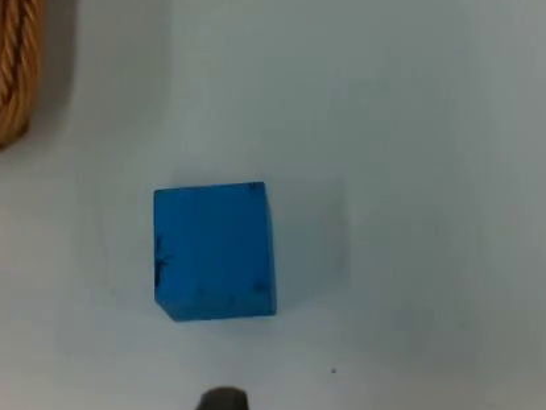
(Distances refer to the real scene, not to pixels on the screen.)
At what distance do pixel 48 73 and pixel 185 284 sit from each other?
16.2 centimetres

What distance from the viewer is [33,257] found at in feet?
1.30

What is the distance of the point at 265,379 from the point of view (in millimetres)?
370

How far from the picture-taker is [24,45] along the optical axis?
0.36m

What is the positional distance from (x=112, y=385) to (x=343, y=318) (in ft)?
0.37

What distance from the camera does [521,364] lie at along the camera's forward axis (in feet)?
1.20

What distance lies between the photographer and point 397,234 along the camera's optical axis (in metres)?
0.39

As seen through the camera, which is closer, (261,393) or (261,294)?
(261,294)

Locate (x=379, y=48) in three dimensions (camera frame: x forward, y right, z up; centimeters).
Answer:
(42.5, 5.6, 8.2)

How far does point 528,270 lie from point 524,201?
0.04 m

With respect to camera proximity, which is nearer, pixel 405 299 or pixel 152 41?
pixel 405 299

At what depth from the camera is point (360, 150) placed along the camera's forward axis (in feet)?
1.33

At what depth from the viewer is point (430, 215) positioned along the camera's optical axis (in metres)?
0.39

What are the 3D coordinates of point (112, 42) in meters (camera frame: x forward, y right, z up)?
(0.435, -0.086, 0.087)

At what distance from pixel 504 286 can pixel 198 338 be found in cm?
14.6

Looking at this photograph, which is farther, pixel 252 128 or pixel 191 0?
pixel 191 0

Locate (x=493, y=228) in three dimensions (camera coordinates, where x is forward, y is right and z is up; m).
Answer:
(0.388, 0.107, -0.012)

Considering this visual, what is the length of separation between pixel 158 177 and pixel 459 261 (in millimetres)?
155

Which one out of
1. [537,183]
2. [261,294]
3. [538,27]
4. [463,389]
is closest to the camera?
[261,294]

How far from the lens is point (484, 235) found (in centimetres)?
38.7

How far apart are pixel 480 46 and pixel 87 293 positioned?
236 mm

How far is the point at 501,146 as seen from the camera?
1.318ft

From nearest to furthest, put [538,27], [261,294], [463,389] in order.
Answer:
[261,294] < [463,389] < [538,27]
